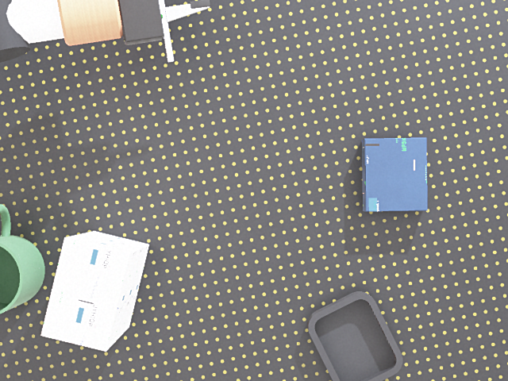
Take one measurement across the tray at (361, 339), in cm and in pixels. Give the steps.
Real size ≈ 8.3 cm
Edge pixels: (322, 359), (387, 326)
Size in pixels = √((387 - 322)² + (359 - 326)²) = 73 px
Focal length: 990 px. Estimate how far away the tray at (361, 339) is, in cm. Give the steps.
Depth = focal length · real size / size in pixels = 990 · 8.3 / 73 = 112.6 cm
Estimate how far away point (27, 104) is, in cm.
114.3
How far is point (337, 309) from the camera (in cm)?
113.9
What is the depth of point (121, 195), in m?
1.14
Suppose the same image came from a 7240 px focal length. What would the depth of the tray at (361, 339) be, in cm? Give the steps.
Depth = focal length · real size / size in pixels = 7240 · 8.3 / 73 = 823.2 cm
